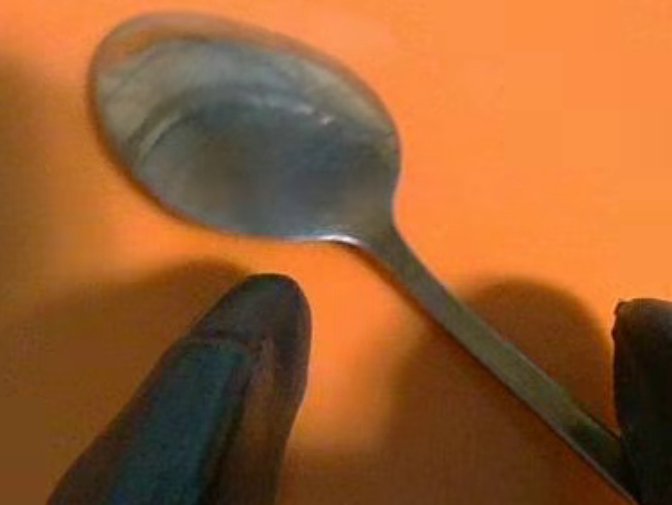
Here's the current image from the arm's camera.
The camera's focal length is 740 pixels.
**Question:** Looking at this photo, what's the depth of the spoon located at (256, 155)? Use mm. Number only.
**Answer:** 119

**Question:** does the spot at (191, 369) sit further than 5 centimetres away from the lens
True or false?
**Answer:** true

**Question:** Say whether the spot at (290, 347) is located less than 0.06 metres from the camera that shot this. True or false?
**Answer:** false

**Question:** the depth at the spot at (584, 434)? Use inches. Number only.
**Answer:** 3.7

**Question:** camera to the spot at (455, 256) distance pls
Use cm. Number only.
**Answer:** 11.3

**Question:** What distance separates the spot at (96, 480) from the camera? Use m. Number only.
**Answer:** 0.064

